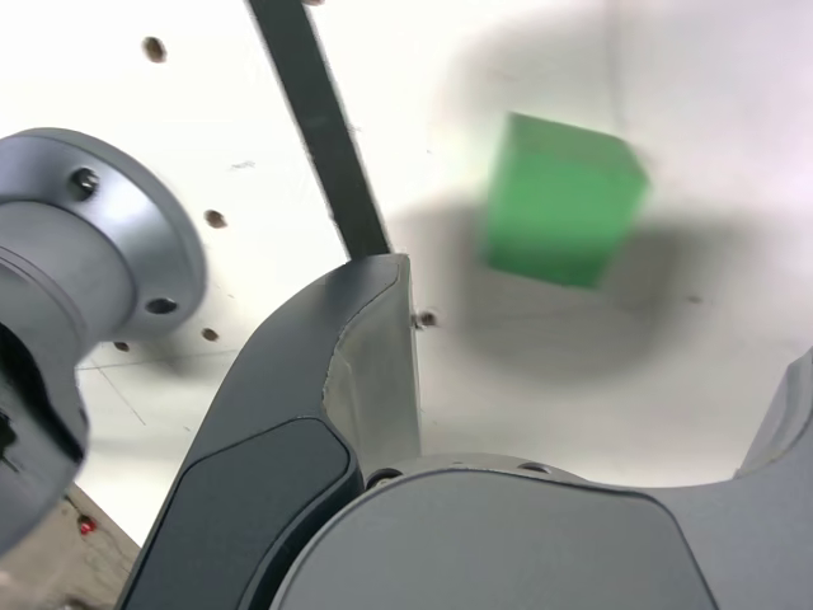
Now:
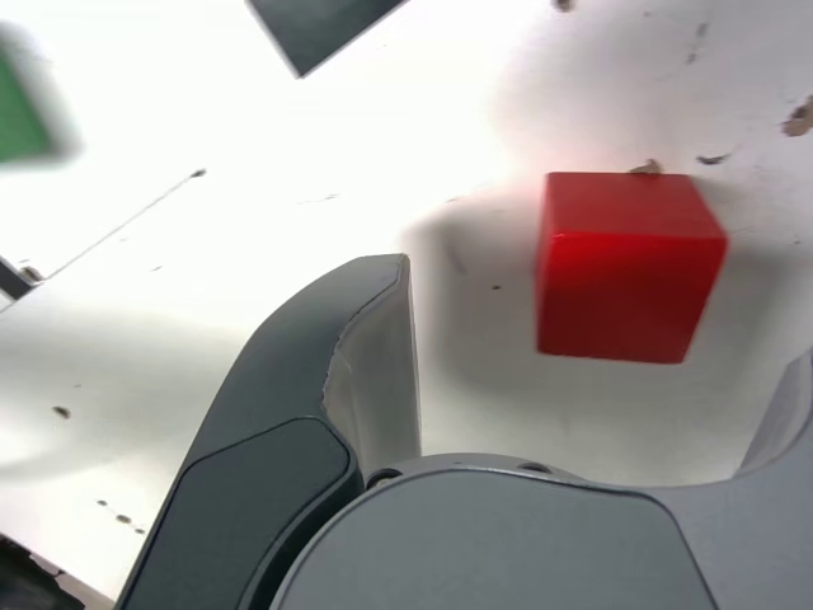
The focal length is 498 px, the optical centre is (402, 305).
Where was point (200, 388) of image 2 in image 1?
[508, 439]
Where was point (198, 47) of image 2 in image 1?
[790, 225]
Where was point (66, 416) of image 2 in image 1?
hidden
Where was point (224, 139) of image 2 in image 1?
[741, 285]
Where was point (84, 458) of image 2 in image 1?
hidden
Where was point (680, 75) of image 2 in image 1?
out of view
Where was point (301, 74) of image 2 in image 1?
out of view
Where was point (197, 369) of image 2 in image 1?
[522, 425]
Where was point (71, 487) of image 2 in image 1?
hidden
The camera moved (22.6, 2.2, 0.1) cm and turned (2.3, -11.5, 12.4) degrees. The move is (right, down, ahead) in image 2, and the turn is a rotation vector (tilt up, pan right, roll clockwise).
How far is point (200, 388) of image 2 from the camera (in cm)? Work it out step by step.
In image 1: (508, 439)
Lens distortion: small
Corrected for the turn = (508, 439) rotated by (-2.3, 11.5, -12.4) degrees = (652, 432)
Shift in x = 652 - 200 = 452 px
Pixels from centre = 652 - 402 = 250 px
Depth = (focal length * move right - pixels from centre * move ahead) / shift = (498 * 22.6 - 250 * 0.1) / 452 = (11254.8 - 25) / 452 = 11229.8 / 452 = 24.8 cm
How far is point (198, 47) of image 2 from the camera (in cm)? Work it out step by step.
In image 1: (790, 225)
Lens distortion: small
Corrected for the turn = (790, 225) rotated by (-2.3, 11.5, -12.4) degrees = (945, 122)
Shift in x = 945 - 198 = 747 px
Pixels from centre = 945 - 402 = 543 px
Depth = (focal length * move right - pixels from centre * move ahead) / shift = (498 * 22.6 - 543 * 0.1) / 747 = (11254.8 - 54.3) / 747 = 11200.5 / 747 = 15.0 cm
